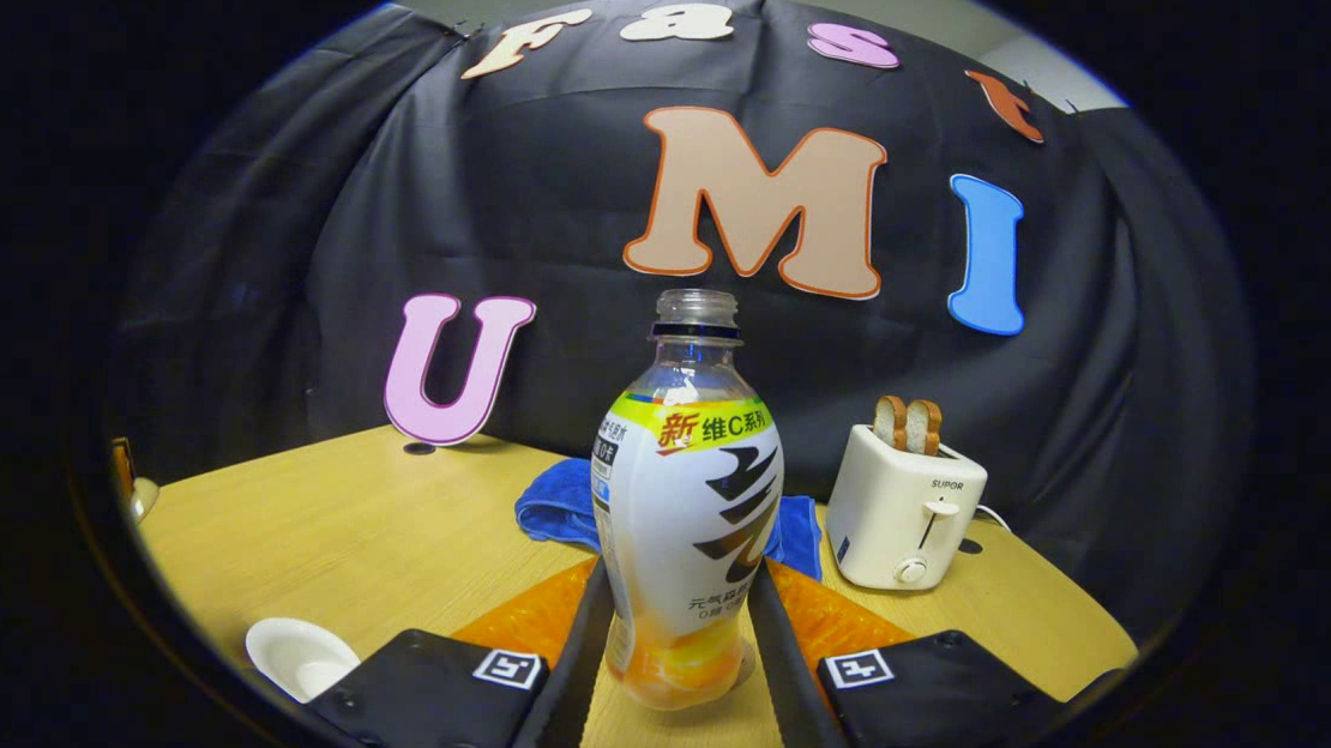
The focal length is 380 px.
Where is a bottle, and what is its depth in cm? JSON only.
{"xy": [686, 448], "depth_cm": 8.6}
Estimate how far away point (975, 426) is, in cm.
44.6
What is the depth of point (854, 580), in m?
0.304
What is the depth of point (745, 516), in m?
0.090
